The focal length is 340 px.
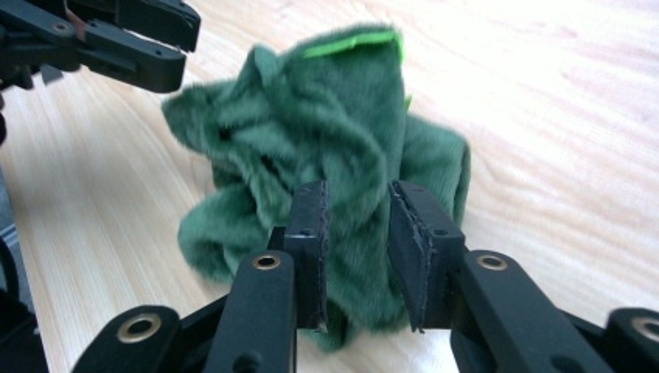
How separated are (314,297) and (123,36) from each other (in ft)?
0.480

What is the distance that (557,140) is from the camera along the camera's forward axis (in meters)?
0.207

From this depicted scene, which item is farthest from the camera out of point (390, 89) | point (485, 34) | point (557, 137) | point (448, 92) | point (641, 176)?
point (485, 34)

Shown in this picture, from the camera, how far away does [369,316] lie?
122 mm

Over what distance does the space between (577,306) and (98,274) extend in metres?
0.260

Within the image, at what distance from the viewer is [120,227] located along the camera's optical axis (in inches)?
8.92

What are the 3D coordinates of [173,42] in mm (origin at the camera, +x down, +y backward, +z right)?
(-80, -187, -86)

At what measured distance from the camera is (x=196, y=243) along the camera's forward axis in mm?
158

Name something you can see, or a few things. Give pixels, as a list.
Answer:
- cloth [311,132]

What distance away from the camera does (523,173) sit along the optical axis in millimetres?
198

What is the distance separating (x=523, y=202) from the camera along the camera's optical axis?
0.612 ft

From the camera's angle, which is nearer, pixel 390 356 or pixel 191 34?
pixel 390 356

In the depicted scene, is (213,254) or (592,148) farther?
(592,148)

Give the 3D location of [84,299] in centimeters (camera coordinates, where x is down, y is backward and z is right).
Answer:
(6.7, -19.8, -14.4)

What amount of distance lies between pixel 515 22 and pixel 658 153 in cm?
15.9

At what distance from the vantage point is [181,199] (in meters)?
0.232

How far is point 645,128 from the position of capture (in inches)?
7.95

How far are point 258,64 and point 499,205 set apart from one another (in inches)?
5.83
